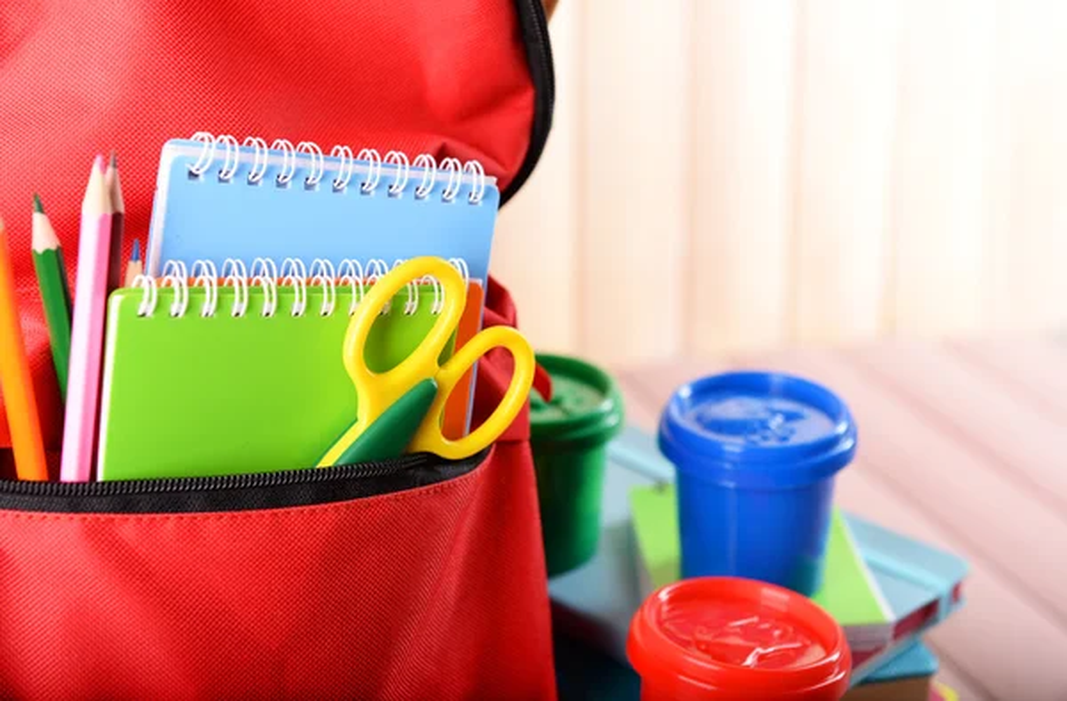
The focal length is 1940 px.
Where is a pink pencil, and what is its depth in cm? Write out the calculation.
Position in the image: (88, 331)
Edge pixels: (77, 481), (102, 157)
Apparent size = √((102 - 77)² + (481 - 157)²) = 325 px
True size ≈ 8.6 cm
Distance from the camera = focal length · true size / apparent size = 1940 · 8.6 / 325 = 51.3 cm
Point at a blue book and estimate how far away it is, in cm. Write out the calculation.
Position in the image: (617, 568)
Edge pixels: (553, 579), (959, 589)
Apparent size = √((959 - 553)² + (589 - 579)²) = 406 px
True size ≈ 15.0 cm
Distance from the camera = focal length · true size / apparent size = 1940 · 15.0 / 406 = 71.7 cm
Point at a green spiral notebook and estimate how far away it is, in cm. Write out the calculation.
Position in the image: (235, 378)
Edge pixels: (104, 413), (431, 324)
Apparent size = √((431 - 104)² + (413 - 324)²) = 339 px
True size ≈ 9.3 cm
Distance from the camera = focal length · true size / apparent size = 1940 · 9.3 / 339 = 53.2 cm
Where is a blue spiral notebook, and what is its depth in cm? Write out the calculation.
Position in the image: (317, 203)
Edge pixels: (157, 200), (495, 210)
Apparent size = √((495 - 157)² + (210 - 200)²) = 338 px
True size ≈ 9.6 cm
Distance from the camera = focal length · true size / apparent size = 1940 · 9.6 / 338 = 55.1 cm
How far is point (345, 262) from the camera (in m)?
0.56
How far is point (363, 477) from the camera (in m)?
0.54
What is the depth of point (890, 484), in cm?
92.0
